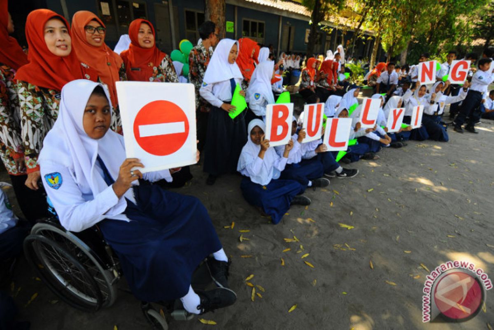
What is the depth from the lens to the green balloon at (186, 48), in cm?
541.8
